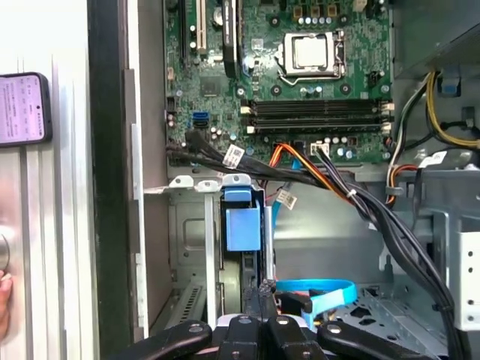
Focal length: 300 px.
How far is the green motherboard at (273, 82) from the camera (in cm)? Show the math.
Actual span ≈ 24.3 cm
Edges: (166, 82), (390, 82)
Span in the image = 390 - 166 = 224 px
Distance = focal length · actual span / span in the image = 300 · 24.3 / 224 = 32.5 cm
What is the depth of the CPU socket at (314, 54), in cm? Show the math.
Actual span ≈ 7.4 cm
Edges: (275, 56), (343, 54)
Span in the image = √((343 - 275)² + (56 - 54)²) = 68 px
Distance = focal length · actual span / span in the image = 300 · 7.4 / 68 = 32.6 cm
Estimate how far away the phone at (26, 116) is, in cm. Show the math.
Actual span ≈ 7.9 cm
Edges: (26, 73), (26, 144)
Span in the image = 144 - 73 = 71 px
Distance = focal length · actual span / span in the image = 300 · 7.9 / 71 = 33.4 cm
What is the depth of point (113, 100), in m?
0.166
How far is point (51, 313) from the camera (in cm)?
34.9
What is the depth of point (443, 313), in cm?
21.0
